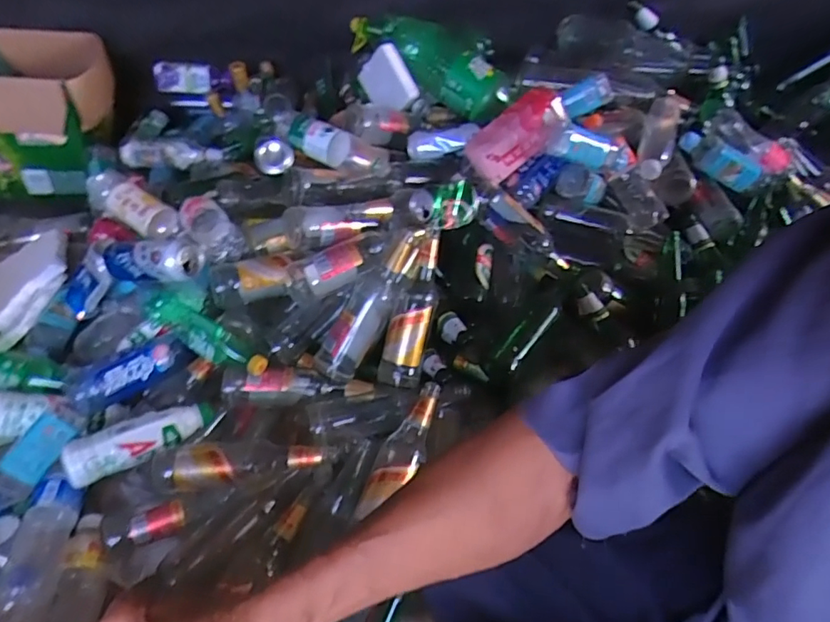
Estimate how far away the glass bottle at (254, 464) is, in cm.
76.4
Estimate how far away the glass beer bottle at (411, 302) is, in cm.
85.3
